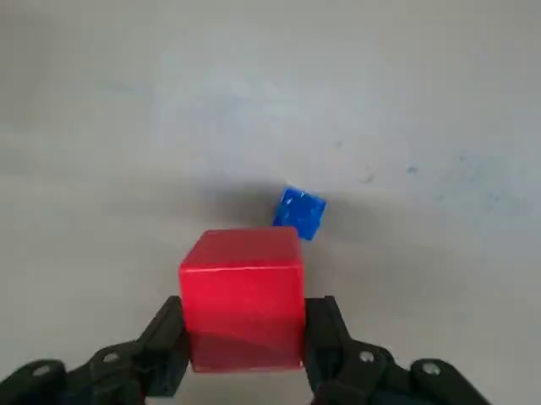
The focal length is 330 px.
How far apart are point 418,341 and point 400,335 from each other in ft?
0.055

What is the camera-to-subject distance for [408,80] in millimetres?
252

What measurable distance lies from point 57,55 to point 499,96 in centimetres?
34.5

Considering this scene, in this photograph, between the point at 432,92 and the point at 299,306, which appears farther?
the point at 432,92

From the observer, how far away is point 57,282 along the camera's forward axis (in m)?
0.277

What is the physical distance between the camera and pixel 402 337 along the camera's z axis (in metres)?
0.281

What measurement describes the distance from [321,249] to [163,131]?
159mm

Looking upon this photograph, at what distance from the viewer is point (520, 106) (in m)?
0.253

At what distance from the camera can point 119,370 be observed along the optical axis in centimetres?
9.2

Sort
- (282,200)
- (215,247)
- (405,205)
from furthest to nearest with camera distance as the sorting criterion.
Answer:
(405,205) → (282,200) → (215,247)

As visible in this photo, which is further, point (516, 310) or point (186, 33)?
point (516, 310)

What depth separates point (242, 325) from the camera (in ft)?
0.385

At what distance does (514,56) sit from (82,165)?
349 millimetres

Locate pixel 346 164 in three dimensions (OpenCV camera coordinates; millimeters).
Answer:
(58, -33, 261)

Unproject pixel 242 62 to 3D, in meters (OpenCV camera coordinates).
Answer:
(-0.024, -0.111, 0.251)

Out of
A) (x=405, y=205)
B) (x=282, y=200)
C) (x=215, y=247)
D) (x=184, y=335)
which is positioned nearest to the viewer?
(x=184, y=335)

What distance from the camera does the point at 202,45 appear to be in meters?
0.250

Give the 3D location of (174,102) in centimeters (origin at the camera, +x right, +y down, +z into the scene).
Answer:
(-7.7, -8.1, 25.6)

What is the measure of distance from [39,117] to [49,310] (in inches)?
6.40

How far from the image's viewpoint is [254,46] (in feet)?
0.818

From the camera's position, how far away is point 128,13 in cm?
24.7

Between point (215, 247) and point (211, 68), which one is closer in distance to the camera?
point (215, 247)

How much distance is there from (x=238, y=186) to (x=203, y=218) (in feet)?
0.130
